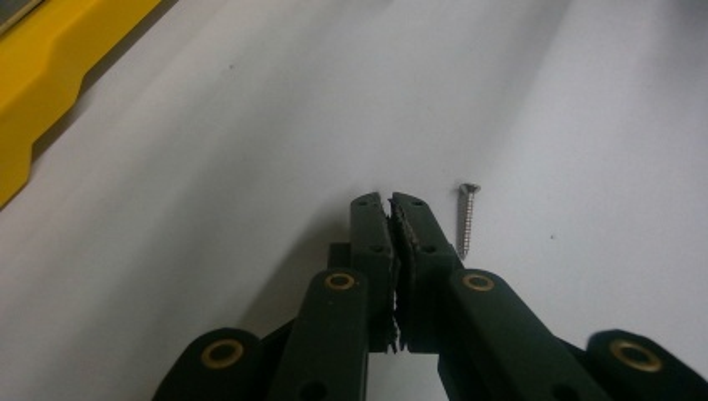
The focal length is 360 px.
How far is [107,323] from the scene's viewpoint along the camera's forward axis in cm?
9.9

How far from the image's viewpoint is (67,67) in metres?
0.102

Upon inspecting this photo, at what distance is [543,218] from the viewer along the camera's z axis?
0.125 metres

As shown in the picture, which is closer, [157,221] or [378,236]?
[378,236]

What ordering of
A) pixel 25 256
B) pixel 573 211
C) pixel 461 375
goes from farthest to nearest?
pixel 573 211
pixel 25 256
pixel 461 375

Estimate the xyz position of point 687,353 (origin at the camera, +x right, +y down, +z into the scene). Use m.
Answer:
(0.107, 0.049, 0.116)

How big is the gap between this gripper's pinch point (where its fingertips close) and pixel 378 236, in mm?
35

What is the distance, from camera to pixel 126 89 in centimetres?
12.2

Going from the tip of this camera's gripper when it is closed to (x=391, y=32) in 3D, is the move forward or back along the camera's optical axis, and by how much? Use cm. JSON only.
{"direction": "forward", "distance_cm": 3.0}

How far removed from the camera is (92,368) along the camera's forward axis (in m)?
0.095

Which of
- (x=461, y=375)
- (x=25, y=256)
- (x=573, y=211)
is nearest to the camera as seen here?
(x=461, y=375)

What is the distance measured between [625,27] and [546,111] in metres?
0.065

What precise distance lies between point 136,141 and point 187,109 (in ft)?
0.063

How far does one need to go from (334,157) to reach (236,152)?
0.107ft

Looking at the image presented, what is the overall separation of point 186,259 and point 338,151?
0.059 metres

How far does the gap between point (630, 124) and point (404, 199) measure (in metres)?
0.113

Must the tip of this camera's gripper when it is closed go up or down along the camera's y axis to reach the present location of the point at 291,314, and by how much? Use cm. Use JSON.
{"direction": "down", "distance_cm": 2.6}

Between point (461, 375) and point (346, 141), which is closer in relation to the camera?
point (461, 375)

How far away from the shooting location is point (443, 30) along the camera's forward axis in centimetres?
14.7

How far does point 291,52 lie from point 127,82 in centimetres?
5.7

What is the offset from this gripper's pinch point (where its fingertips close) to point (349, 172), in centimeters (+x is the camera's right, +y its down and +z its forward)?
(-1.1, -1.7, 0.8)

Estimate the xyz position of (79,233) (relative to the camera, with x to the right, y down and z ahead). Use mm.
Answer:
(-81, 9, 106)

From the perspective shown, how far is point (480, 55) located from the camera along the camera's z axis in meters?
0.145

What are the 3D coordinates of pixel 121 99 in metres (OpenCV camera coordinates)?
(-0.078, -0.034, 0.120)

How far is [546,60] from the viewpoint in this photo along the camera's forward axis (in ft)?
0.487

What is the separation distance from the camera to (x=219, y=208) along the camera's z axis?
11.3cm
